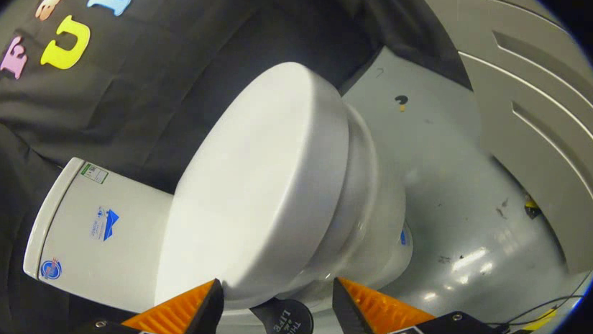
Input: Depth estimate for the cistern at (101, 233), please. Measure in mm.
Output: around 330 mm
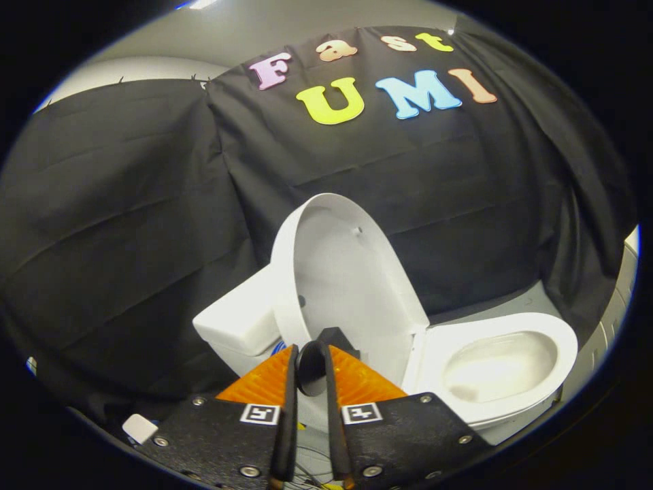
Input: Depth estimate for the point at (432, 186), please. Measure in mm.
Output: around 857 mm
